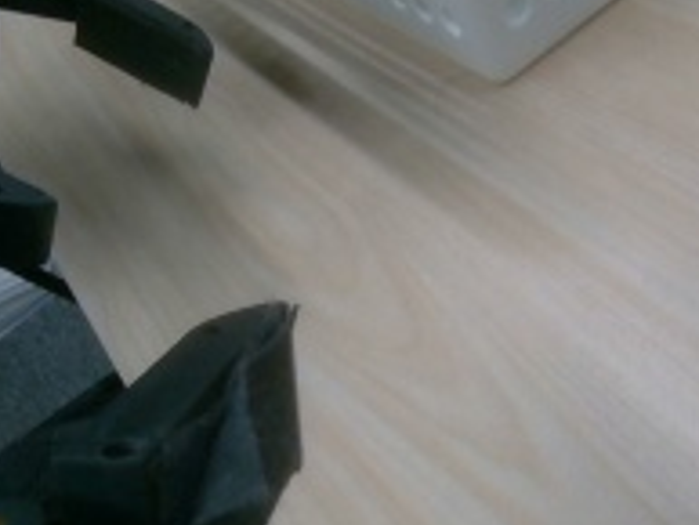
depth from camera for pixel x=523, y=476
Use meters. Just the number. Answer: 0.159
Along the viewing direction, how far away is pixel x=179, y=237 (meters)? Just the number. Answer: 0.261
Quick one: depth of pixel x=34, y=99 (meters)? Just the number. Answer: 0.363
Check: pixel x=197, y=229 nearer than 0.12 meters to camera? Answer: nope
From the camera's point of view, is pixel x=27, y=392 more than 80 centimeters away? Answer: yep
